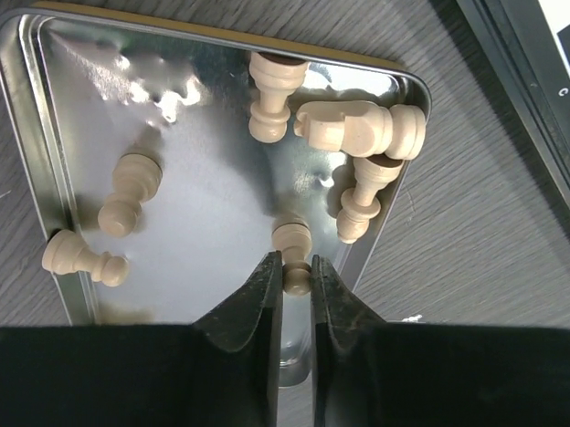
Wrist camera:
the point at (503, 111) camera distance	0.132 metres
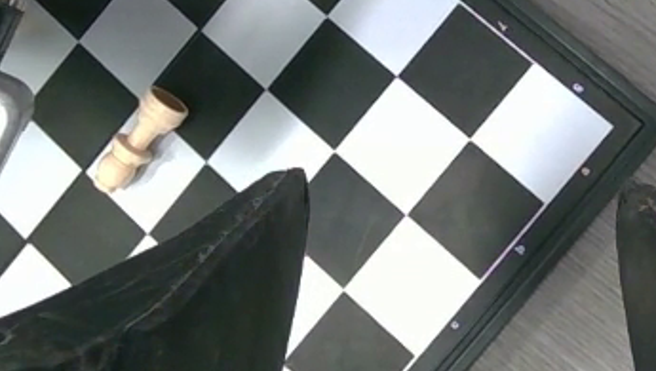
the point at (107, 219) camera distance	0.336 metres
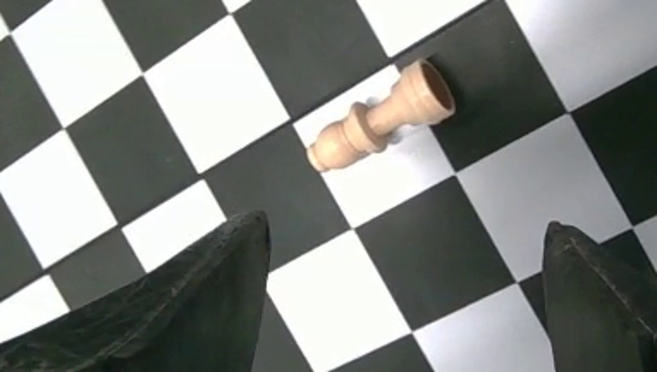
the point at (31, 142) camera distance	0.257 metres
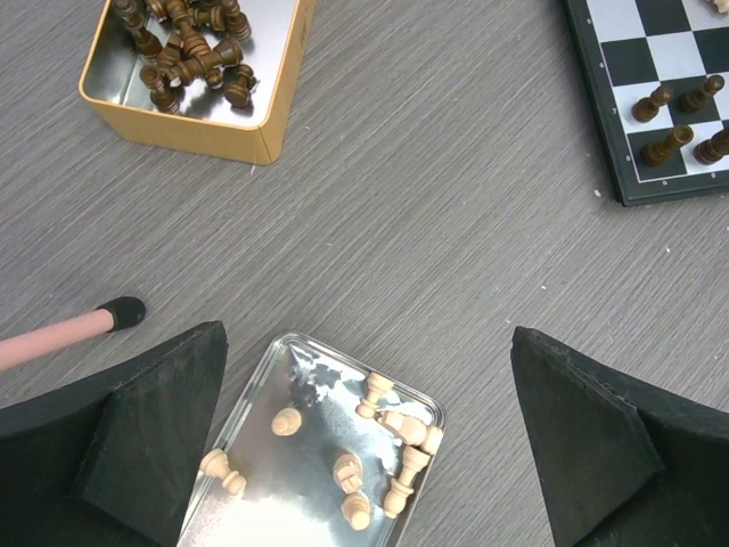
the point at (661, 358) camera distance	0.322 metres
